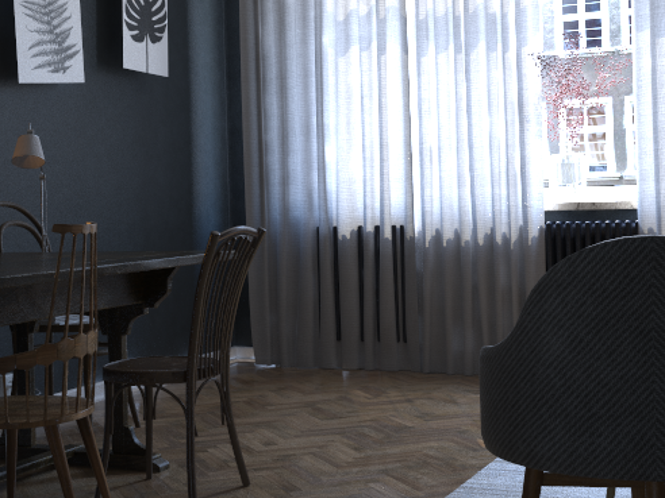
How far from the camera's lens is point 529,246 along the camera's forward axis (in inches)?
228

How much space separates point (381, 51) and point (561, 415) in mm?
3953

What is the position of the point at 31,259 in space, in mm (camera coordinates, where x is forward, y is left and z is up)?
(3784, 959, -35)

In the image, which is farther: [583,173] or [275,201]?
[275,201]

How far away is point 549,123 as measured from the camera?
5921 mm

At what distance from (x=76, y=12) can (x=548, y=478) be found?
3.42 m

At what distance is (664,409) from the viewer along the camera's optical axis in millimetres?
2249

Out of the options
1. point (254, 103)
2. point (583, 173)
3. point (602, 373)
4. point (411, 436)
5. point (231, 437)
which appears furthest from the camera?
point (254, 103)

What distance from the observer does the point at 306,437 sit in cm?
451

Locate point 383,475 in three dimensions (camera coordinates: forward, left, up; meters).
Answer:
(3.88, -0.16, -0.72)

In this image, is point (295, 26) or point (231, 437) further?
point (295, 26)

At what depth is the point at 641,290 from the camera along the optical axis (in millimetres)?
2212

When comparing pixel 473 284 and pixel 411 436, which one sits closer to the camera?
pixel 411 436

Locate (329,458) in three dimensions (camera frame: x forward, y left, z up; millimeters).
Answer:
(4154, 13, -717)

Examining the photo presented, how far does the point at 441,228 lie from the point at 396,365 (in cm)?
74

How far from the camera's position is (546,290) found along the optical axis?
2.30 metres

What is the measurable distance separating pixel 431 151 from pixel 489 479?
2.51m

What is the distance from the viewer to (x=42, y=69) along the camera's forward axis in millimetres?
4945

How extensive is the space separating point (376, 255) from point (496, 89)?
1.05 metres

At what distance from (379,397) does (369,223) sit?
3.64 feet

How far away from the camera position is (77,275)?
127 inches

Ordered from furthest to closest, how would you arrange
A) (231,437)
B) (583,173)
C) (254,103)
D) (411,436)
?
(254,103) → (583,173) → (411,436) → (231,437)

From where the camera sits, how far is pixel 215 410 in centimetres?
511
